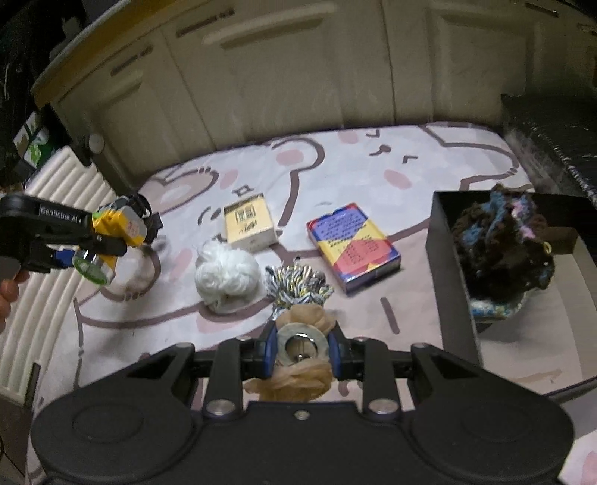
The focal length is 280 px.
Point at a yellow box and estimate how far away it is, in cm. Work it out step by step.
Pixel: (247, 219)
Opposite edges: (226, 233), (271, 218)
Size in the image = √((271 - 226)² + (233 - 218)²) = 47 px
Actual size ≈ 5.3 cm
Depth = focal length · actual size / size in the image = 280 · 5.3 / 47 = 31.6 cm
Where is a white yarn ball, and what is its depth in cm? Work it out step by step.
Pixel: (227, 271)
Opposite edges: (195, 282), (254, 257)
Size in the image = √((254 - 195)² + (282 - 257)²) = 64 px
Actual size ≈ 6.2 cm
Depth = focal length · actual size / size in the image = 280 · 6.2 / 64 = 27.1 cm
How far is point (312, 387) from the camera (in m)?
0.11
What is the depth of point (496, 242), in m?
0.15
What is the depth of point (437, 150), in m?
0.36
